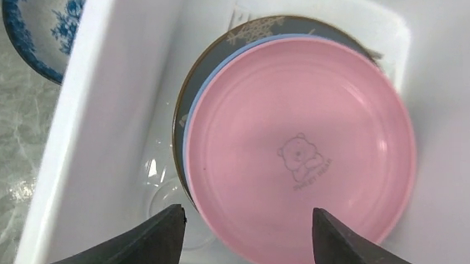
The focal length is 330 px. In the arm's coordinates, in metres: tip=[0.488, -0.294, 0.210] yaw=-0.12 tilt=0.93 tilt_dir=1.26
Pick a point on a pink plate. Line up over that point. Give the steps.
Pink plate: pixel (300, 127)
Where the gripper would land: (217, 199)
Gap right in the picture ≈ 0.073 m
Gap up in the picture ≈ 0.064 m
Picture right, in the arm's axes = (cos(yaw), sin(yaw)) = (cos(-0.12), sin(-0.12)) = (0.993, -0.120)
Picture up, in the arm's axes = (-sin(yaw), cos(yaw)) = (0.120, 0.993)
Move = gap right × picture right + gap up × picture up = 0.073 × (0.993, -0.120) + 0.064 × (0.120, 0.993) = (0.080, 0.055) m
Target = tip + move = (0.488, -0.294) + (0.080, 0.055) = (0.568, -0.239) m
Length of the move = √(0.080² + 0.055²) = 0.097 m
Lined up to begin with (within 0.02 m)? 0.097 ≥ 0.02, so no
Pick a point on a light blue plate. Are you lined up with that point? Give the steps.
Light blue plate: pixel (42, 4)
Where the gripper would land: (217, 199)
Gap right in the picture ≈ -0.144 m
Gap up in the picture ≈ 0.159 m
Picture right, in the arm's axes = (cos(yaw), sin(yaw)) = (cos(-0.12), sin(-0.12)) = (0.993, -0.120)
Picture up, in the arm's axes = (-sin(yaw), cos(yaw)) = (0.120, 0.993)
Move = gap right × picture right + gap up × picture up = -0.144 × (0.993, -0.120) + 0.159 × (0.120, 0.993) = (-0.124, 0.175) m
Target = tip + move = (0.488, -0.294) + (-0.124, 0.175) = (0.364, -0.119) m
Length of the move = √((-0.124)² + 0.175²) = 0.214 m
Lined up (within 0.02 m)? 0.214 ≥ 0.02, so no
